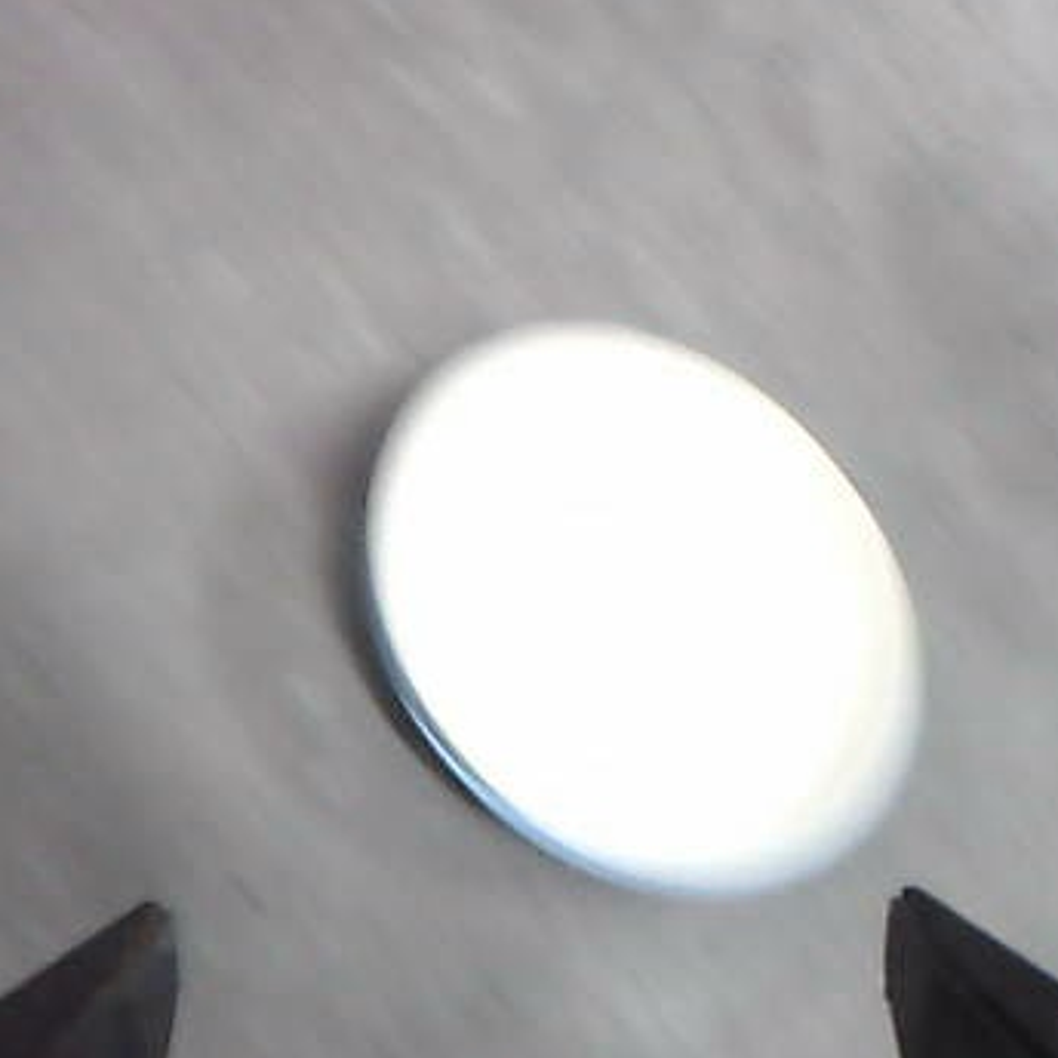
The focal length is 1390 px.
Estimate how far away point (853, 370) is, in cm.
60.5
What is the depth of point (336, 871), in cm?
42.3
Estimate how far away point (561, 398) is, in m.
0.527
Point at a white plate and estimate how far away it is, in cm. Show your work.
Location: (638, 604)
Opposite edges: (416, 390), (862, 836)
Size in pixels = sqrt((862 - 416)^2 + (836 - 390)^2) = 631 px
Actual size ≈ 22.6 cm
Depth = focal length * actual size / size in pixels = 1390 * 22.6 / 631 = 49.8 cm
